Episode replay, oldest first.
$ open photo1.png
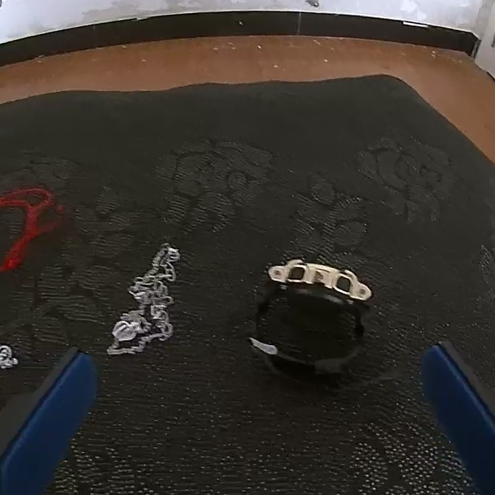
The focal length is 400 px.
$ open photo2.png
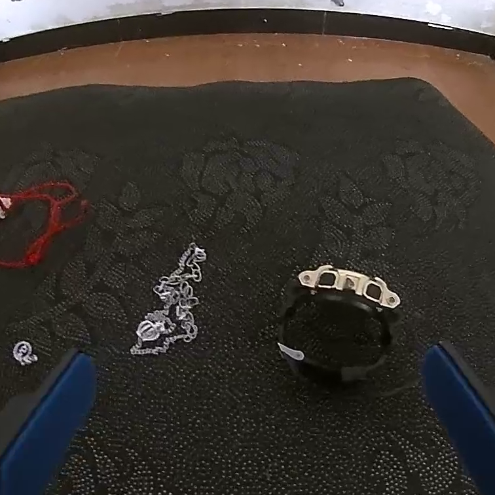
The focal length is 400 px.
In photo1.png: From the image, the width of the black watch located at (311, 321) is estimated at 6 centimeters.
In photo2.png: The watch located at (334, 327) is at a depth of 21 centimeters.
